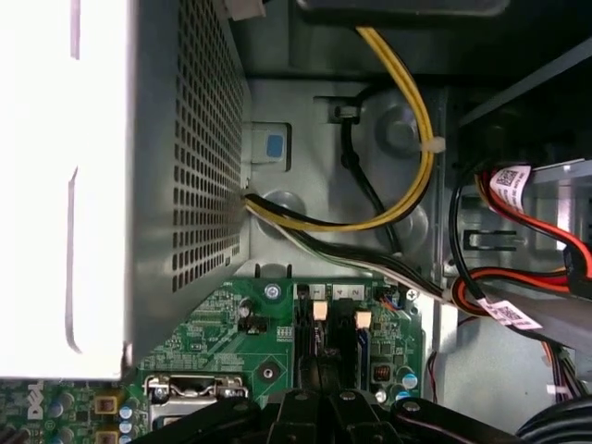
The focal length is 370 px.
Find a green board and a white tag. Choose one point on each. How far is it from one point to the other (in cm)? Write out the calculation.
Green board: pixel (208, 344), depth ≈ 19.2 cm
White tag: pixel (509, 182), depth ≈ 13.5 cm
Gap across the image ≈ 14.7 cm
Depth gap = 19.2 − 13.5 = 5.7 cm
Distance = √(gap across the image² + depth gap²) = √(14.7² + 5.7²) = 15.8 cm
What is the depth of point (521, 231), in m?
0.199
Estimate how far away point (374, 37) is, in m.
0.116
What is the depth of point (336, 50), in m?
0.166
